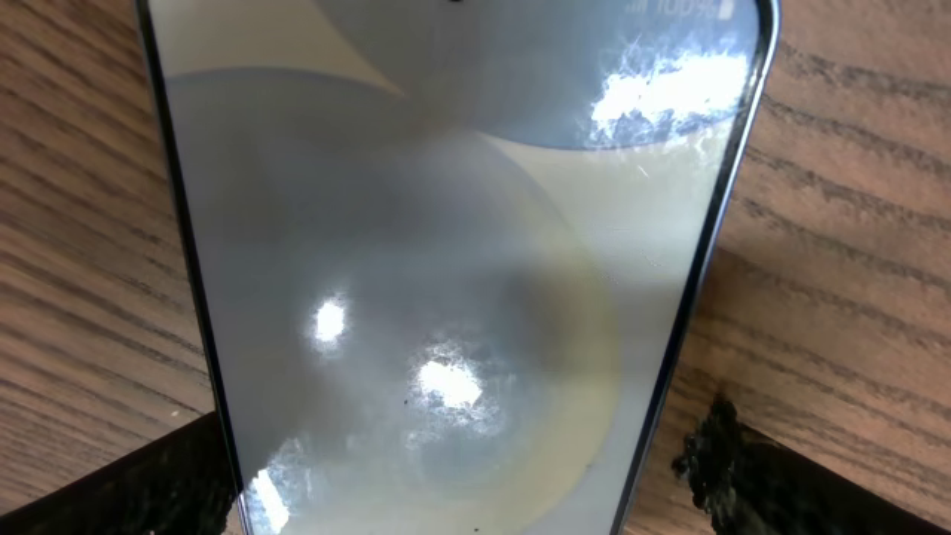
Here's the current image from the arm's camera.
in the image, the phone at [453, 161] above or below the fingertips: above
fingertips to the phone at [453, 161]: 57 millimeters
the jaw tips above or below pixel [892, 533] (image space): above
